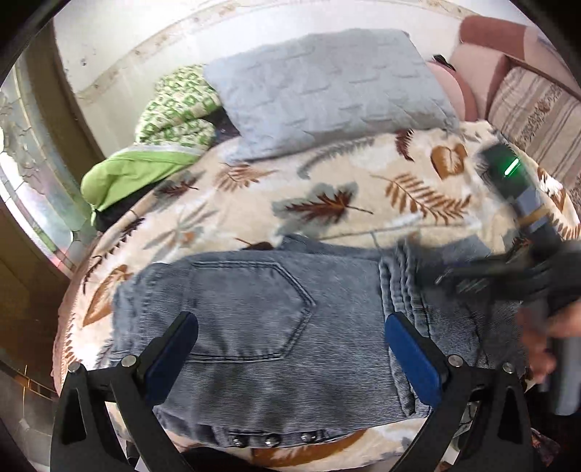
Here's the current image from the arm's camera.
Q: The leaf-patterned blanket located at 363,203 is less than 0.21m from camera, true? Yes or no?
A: no
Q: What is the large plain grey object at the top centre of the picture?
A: It is a grey pillow.
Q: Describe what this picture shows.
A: Rumpled grey fabric lies on a bed with a leaf-patterned cover, with pillows at the back, black gripper jaws at the bottom and a blurry hand with a dark device on the right.
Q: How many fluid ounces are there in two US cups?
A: There are 16 US fluid ounces in two US cups.
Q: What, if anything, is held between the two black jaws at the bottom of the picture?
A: Nothing
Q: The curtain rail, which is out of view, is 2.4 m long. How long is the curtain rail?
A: 2.4 m
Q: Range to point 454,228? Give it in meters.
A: ~0.261m
